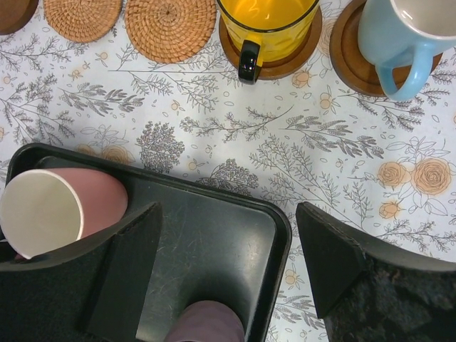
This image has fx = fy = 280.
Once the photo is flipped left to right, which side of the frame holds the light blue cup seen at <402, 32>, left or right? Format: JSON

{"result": "left"}

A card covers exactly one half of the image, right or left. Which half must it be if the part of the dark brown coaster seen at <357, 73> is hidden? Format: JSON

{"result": "right"}

